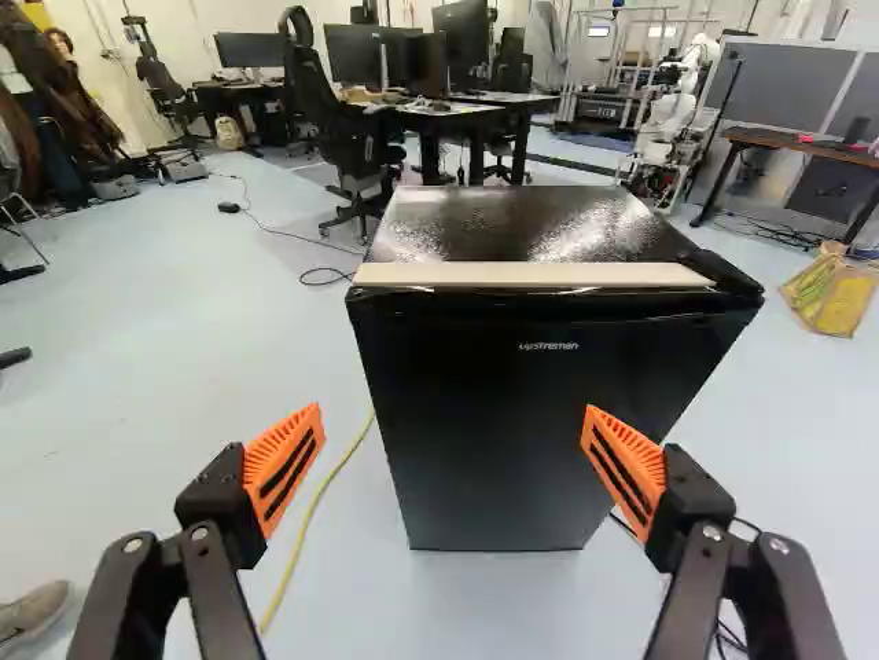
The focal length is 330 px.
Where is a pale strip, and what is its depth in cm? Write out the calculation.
Pixel: (536, 274)
Opposite edges: (356, 274), (699, 274)
Size in pixels = 699 - 356 = 343 px
True size ≈ 42.3 cm
Distance from the camera = focal length * true size / size in pixels = 330 * 42.3 / 343 = 40.7 cm
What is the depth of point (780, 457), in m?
1.10
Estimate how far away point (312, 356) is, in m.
1.47
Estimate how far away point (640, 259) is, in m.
0.43
